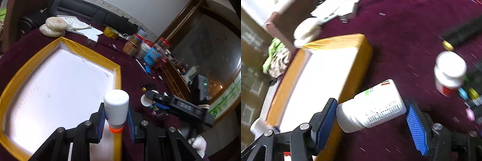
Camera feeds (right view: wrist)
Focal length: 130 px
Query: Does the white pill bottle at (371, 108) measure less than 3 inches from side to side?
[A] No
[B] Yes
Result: B
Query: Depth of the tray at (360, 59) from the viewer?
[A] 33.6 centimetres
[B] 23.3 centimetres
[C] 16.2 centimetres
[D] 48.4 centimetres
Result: B
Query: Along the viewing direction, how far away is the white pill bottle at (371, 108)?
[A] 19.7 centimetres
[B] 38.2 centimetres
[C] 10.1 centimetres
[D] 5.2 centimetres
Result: C
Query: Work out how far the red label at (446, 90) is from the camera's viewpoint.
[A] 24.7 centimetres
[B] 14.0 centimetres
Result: B
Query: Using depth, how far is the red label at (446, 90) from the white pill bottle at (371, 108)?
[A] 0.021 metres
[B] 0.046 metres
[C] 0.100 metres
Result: C
